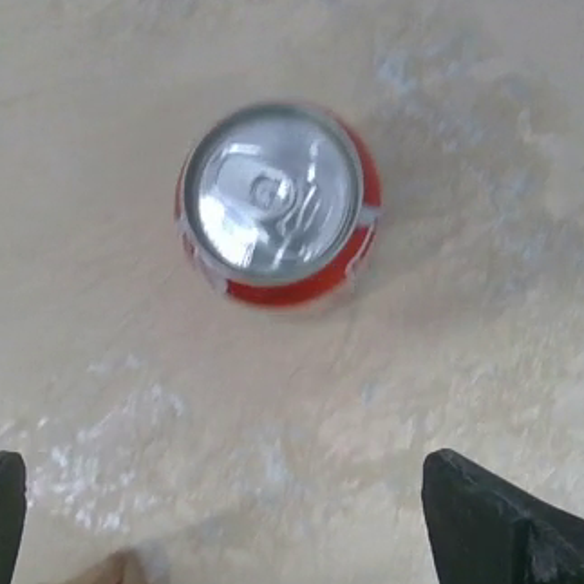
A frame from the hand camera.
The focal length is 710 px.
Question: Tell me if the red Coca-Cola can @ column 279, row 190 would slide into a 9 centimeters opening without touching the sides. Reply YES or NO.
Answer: YES

